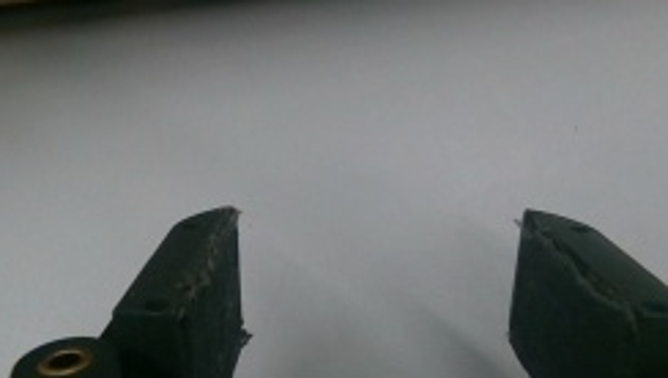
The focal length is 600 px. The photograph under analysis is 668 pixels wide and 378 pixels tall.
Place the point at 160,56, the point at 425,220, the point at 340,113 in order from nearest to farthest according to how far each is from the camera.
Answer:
1. the point at 425,220
2. the point at 340,113
3. the point at 160,56

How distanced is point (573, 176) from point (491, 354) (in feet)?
0.165

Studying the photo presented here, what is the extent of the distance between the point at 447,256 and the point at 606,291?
59mm

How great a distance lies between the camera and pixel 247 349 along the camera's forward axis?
12.1cm

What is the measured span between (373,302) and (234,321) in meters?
0.041

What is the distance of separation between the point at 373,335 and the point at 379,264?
0.056ft

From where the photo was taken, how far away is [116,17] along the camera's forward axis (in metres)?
0.194

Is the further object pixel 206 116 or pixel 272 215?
pixel 206 116

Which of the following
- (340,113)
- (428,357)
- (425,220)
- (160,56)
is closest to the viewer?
(428,357)

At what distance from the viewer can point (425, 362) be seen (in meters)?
0.116

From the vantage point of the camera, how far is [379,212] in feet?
0.457

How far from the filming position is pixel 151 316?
6.7cm

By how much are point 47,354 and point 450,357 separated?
0.251 ft

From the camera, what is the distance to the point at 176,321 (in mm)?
67

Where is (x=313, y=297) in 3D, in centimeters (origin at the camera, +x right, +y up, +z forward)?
(-0.4, -2.3, 12.7)

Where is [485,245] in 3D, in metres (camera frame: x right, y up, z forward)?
(0.034, -0.013, 0.131)

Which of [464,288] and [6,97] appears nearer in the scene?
[464,288]

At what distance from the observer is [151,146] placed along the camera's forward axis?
0.158m

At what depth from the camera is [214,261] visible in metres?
0.083

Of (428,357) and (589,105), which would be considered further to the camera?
(589,105)

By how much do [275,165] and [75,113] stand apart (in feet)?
0.206

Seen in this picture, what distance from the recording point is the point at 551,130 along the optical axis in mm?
150

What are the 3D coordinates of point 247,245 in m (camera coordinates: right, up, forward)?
(-0.020, -0.013, 0.137)
